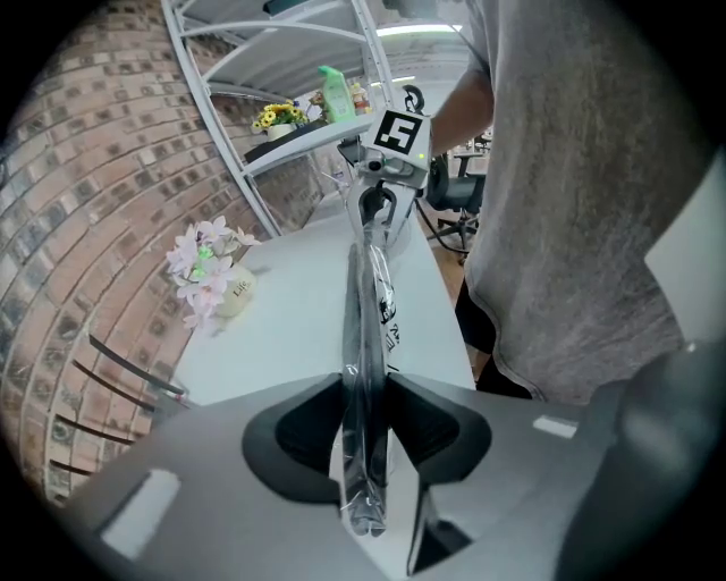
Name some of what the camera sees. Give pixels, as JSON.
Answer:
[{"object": "plastic bag", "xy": [368, 297]}]

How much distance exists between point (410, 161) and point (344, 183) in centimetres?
123.1

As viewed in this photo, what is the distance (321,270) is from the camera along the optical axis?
0.357 metres

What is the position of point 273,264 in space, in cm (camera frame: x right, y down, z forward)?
(-24.2, -6.3, 43.6)

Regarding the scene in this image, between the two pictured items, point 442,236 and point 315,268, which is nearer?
point 315,268

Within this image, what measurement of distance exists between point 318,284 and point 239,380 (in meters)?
0.223

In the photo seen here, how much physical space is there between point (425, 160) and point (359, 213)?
117mm

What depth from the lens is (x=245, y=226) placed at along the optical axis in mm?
580

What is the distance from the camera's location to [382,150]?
7.37 inches

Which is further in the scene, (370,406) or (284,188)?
(284,188)

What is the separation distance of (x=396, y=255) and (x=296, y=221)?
84.7 centimetres

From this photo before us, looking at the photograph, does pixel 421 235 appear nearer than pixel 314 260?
Yes

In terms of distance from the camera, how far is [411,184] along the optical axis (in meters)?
0.214

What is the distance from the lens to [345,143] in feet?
4.967

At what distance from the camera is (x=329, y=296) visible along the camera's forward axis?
11.74 inches

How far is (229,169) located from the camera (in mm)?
482

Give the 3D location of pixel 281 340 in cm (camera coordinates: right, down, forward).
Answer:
(-13.2, 8.8, 25.9)

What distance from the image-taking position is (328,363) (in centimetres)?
21.5
